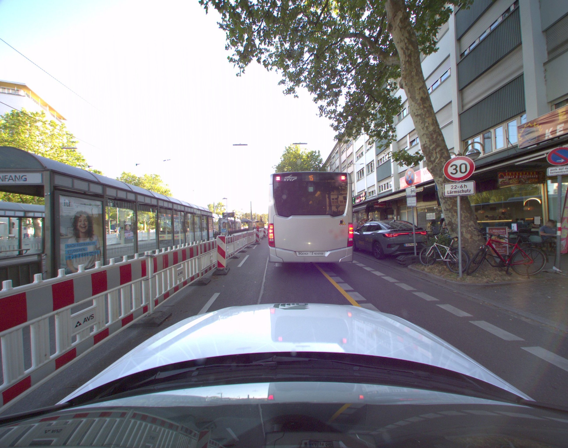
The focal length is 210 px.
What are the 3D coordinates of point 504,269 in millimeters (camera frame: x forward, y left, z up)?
(5322, -5427, -1163)

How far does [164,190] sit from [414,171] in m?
66.0

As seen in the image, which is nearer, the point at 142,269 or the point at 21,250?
the point at 142,269

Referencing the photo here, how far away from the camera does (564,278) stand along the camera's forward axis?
4706 mm

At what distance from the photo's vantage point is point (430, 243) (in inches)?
261

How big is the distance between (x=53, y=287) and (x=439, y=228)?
9844 millimetres

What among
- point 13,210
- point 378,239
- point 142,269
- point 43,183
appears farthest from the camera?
point 13,210

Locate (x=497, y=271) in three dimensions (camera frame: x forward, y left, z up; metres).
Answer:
(5.34, -5.25, -1.22)

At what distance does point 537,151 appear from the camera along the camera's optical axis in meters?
6.73

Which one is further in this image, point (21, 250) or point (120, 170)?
point (21, 250)

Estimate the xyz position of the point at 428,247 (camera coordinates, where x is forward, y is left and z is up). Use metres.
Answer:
(6.69, -4.42, -0.77)

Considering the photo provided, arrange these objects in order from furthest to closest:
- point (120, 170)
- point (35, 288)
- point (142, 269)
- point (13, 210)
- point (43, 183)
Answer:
point (13, 210)
point (43, 183)
point (35, 288)
point (142, 269)
point (120, 170)

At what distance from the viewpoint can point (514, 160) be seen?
7.34 metres

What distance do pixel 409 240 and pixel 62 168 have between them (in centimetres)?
1041

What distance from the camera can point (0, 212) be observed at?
34.0ft

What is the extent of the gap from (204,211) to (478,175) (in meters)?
15.5

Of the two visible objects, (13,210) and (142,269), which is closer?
(142,269)

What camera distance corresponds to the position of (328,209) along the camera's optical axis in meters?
6.17

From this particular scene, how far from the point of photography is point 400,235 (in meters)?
8.10

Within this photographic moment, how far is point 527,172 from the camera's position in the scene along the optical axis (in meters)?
8.27

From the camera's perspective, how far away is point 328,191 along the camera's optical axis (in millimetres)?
6199

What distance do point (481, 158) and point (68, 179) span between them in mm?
15882

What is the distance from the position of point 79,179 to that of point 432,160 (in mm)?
8946
